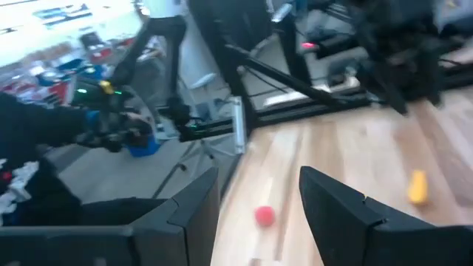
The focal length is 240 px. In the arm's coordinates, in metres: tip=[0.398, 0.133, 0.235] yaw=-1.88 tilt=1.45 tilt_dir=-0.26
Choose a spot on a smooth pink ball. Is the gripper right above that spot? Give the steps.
Smooth pink ball: at (264, 215)
Going straight down, the gripper lands: below the image
Offset right in the image ≈ -0.051 m
Offset up in the image ≈ 0.199 m
Image right, in the arm's axes = (cos(yaw), sin(yaw)) = (cos(-1.88), sin(-1.88)) = (-0.304, -0.953)
Image up, in the arm's axes = (-sin(yaw), cos(yaw)) = (0.953, -0.304)
Move = offset right × image right + offset up × image up = -0.051 × (-0.304, -0.953) + 0.199 × (0.953, -0.304) = (0.205, -0.012) m
New position = tip + move = (0.398, 0.133) + (0.205, -0.012) = (0.603, 0.121) m
Distance to move = √(0.205² + (-0.012)²) = 0.205 m
Lined up (within 0.02 m)? 0.205 ≥ 0.02, so no
